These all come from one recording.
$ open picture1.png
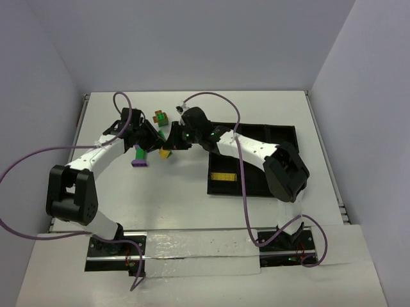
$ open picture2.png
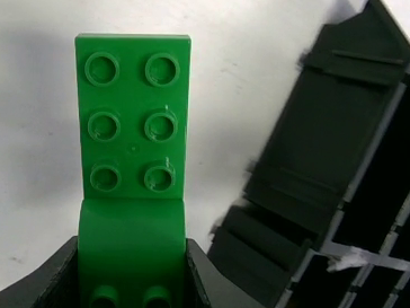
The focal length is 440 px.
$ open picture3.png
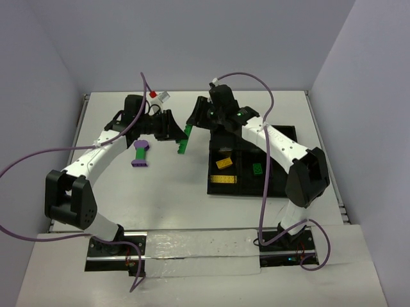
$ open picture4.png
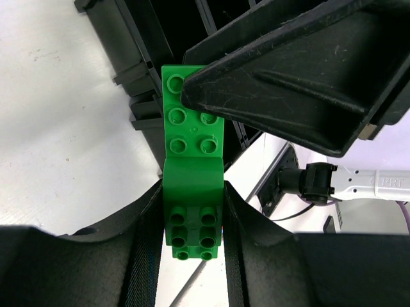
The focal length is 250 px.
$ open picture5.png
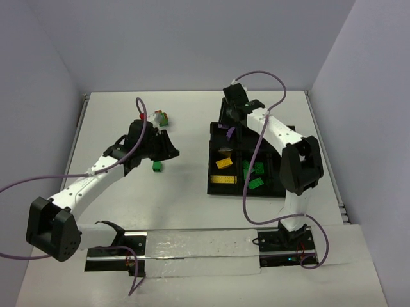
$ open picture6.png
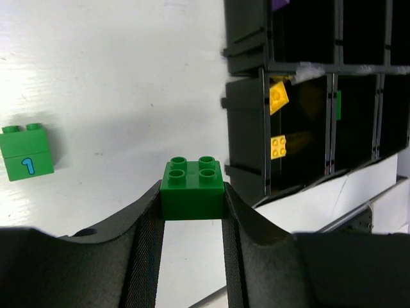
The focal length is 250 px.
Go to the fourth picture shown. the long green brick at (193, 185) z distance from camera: 0.125 m
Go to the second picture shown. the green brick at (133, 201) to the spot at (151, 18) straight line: 0.142 m
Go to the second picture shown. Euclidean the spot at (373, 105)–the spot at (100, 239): 0.234 m
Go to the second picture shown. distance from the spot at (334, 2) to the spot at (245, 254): 0.199 m
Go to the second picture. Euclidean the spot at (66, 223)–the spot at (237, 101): 0.144 m
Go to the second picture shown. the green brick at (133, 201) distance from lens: 0.132 m
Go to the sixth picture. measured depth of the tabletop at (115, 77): 0.254 m
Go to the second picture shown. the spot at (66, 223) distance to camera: 0.253 m
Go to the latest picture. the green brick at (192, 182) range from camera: 0.131 m
